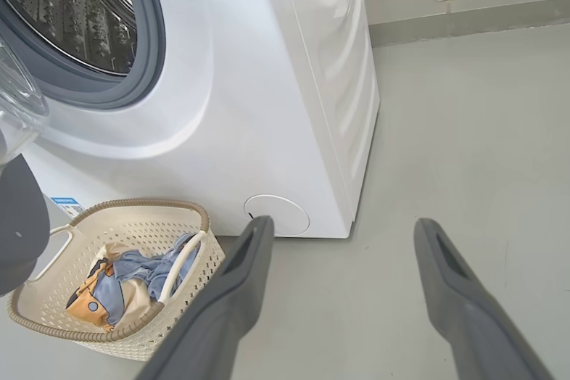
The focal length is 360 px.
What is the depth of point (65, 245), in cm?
55.8
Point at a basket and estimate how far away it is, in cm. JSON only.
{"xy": [144, 222], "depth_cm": 60.1}
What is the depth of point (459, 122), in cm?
71.6
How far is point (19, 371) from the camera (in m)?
0.539
